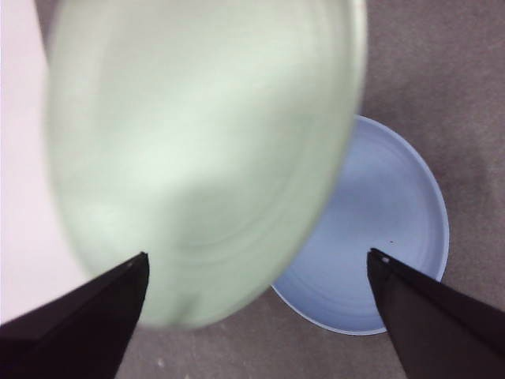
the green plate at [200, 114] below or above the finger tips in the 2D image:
above
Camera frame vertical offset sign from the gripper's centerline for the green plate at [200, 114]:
up
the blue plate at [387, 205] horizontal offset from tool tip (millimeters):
right: 110
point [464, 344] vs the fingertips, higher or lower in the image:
lower
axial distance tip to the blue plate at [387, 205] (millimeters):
167
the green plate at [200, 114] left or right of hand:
left
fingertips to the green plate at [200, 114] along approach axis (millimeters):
82
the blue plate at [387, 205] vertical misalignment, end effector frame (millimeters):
down: 48
